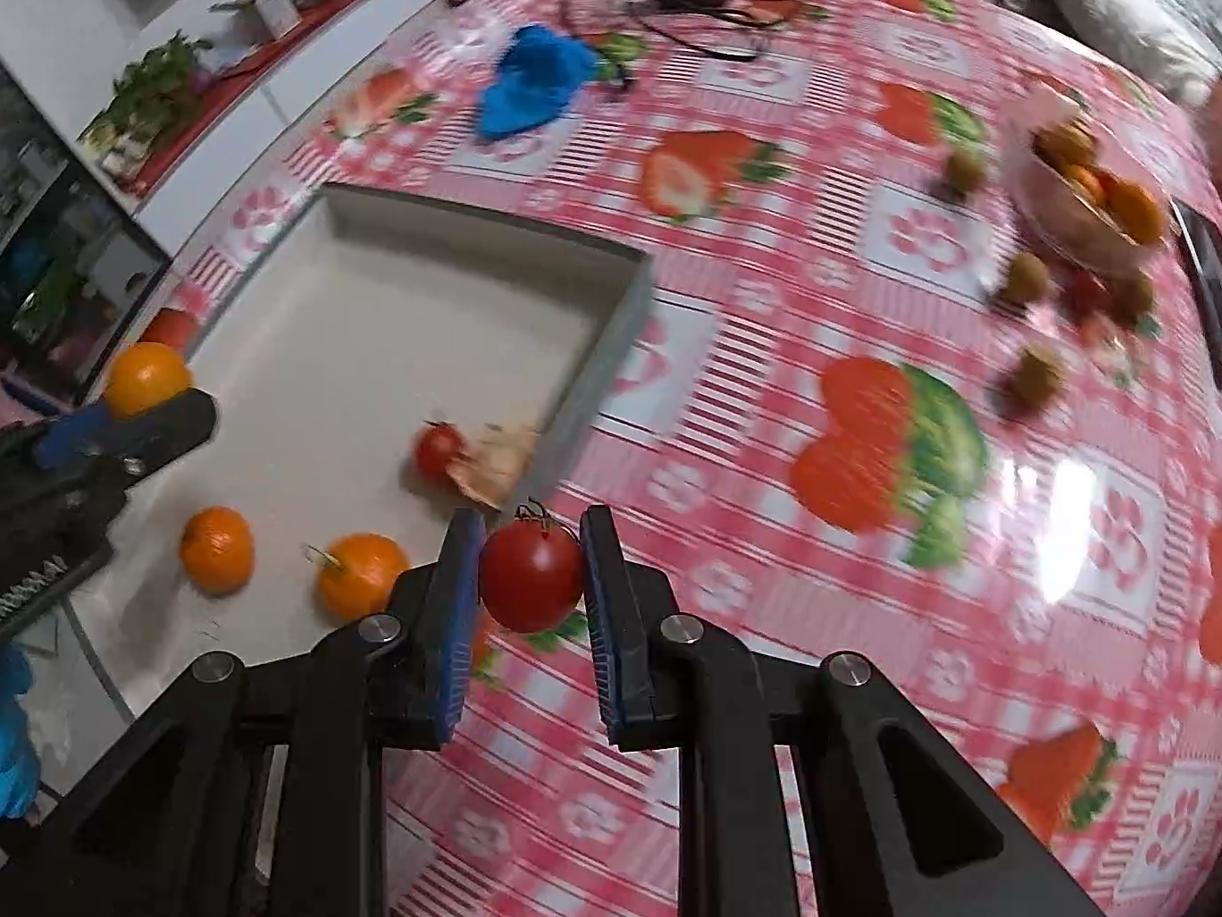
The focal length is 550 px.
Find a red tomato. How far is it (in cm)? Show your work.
Location: (439, 441)
Opposite edges: (423, 476), (451, 425)
Span in pixels = sqrt((451 - 423)^2 + (476 - 425)^2) = 58 px
Actual span: about 2.2 cm
Distance = focal length * actual span / span in pixels = 550 * 2.2 / 58 = 20.9 cm
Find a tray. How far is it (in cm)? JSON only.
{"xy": [390, 313], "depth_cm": 27.1}
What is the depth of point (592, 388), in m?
0.195
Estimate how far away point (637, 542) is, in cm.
18.9
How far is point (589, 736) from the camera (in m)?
0.158
